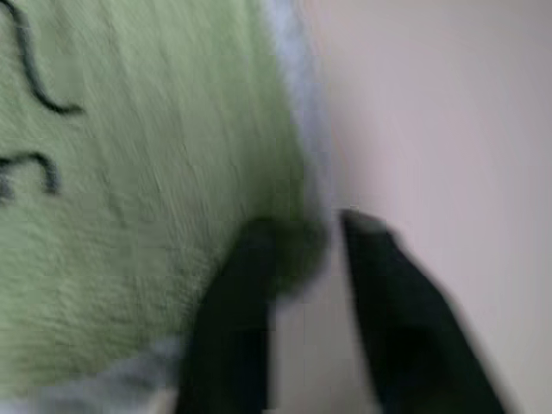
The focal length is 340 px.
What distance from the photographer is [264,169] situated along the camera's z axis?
99mm

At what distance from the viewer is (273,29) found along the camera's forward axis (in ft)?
0.34

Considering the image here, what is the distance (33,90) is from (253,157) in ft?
0.19

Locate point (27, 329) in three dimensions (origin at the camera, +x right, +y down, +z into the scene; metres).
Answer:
(-0.054, 0.027, 0.074)

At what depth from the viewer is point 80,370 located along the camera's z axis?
0.248 ft

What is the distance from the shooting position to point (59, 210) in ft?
0.27

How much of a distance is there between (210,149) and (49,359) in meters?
0.06

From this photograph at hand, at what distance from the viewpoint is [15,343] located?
0.07 m

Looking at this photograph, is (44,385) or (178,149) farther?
(178,149)

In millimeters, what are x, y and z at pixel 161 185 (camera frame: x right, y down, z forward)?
(-30, -6, 92)

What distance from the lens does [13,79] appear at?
0.08m

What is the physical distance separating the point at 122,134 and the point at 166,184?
0.02m

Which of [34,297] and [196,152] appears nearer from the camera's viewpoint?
[34,297]

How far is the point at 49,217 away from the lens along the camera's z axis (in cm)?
8.1

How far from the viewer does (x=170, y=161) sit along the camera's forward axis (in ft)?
0.31

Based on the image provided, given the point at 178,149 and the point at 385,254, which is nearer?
the point at 385,254

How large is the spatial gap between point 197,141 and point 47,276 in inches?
1.98

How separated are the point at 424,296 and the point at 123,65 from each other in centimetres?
9.4

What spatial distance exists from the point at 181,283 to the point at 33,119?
55mm

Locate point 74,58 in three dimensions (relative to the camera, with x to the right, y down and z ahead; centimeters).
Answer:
(-5.2, -3.9, 8.9)

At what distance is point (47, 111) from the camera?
0.281 ft
